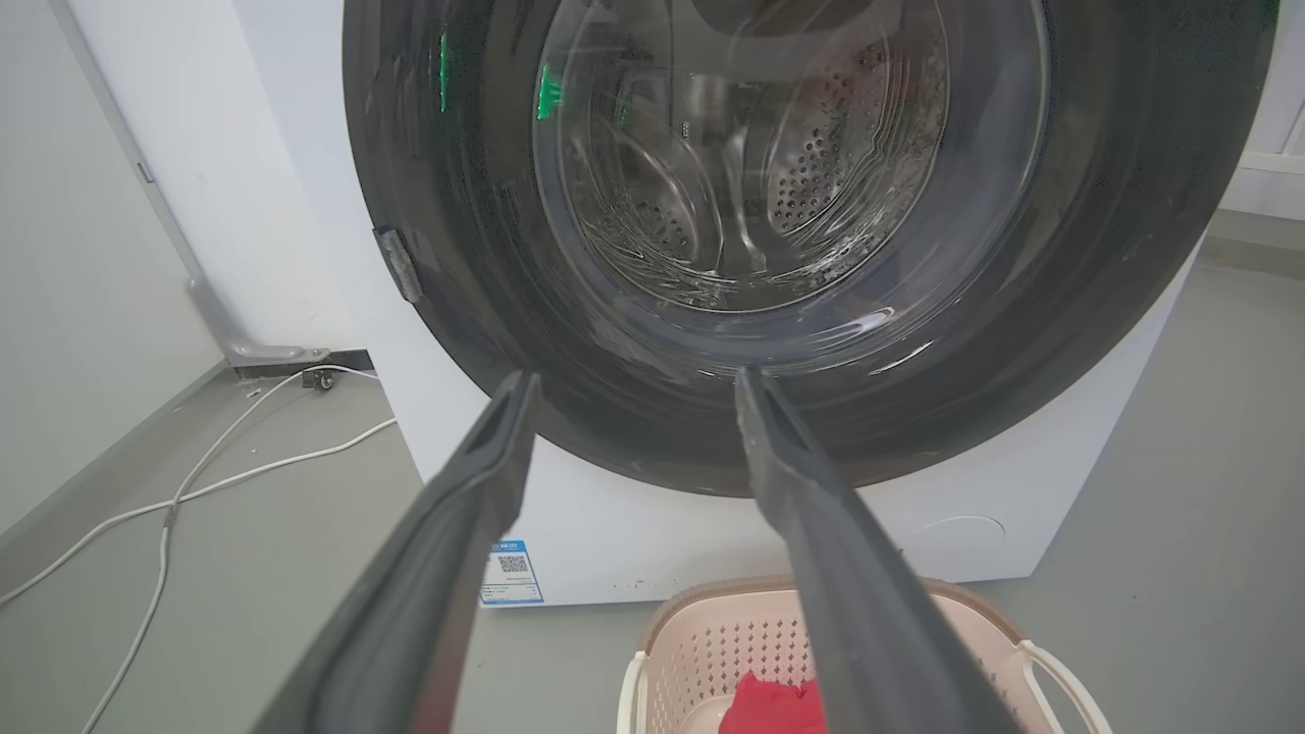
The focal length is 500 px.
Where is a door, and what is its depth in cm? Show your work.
Position in the image: (1020, 357)
Edges: (380, 248), (1192, 248)
Size in pixels = 1192 - 380 = 812 px
True size ~ 48.9 cm
Depth = focal length * true size / size in pixels = 500 * 48.9 / 812 = 30.1 cm
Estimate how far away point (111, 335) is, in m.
0.814
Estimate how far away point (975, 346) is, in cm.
34.0
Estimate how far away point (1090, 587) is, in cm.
54.5
